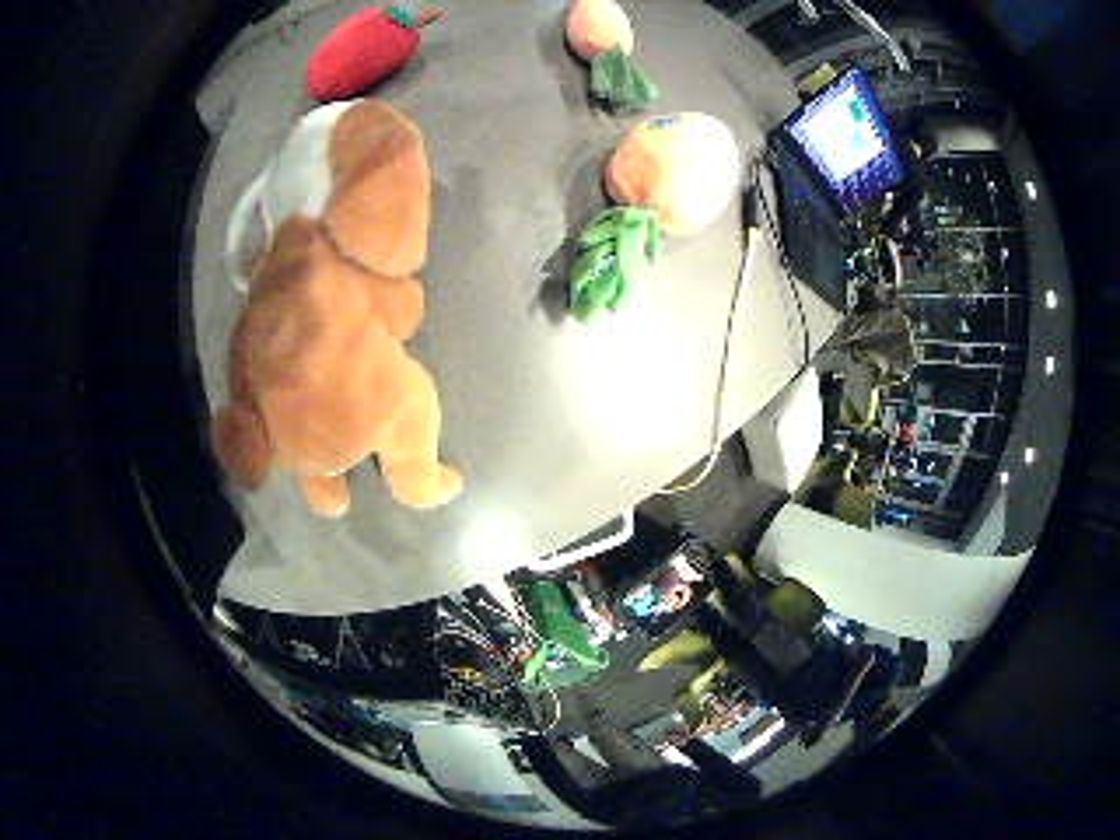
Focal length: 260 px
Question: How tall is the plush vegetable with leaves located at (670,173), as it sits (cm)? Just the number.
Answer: 8.1

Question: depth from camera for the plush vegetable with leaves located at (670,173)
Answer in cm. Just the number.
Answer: 12.6

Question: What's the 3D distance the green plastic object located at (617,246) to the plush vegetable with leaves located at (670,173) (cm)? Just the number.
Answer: 5.3

